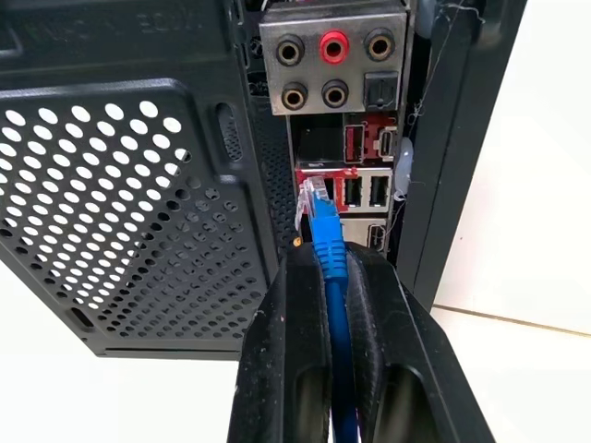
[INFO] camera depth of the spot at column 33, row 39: 3.4 inches
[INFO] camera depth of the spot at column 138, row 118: 3.9 inches
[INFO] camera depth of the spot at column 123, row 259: 5.7 inches
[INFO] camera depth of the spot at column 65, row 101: 3.8 inches
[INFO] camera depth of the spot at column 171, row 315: 6.8 inches
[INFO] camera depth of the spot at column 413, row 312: 2.6 inches
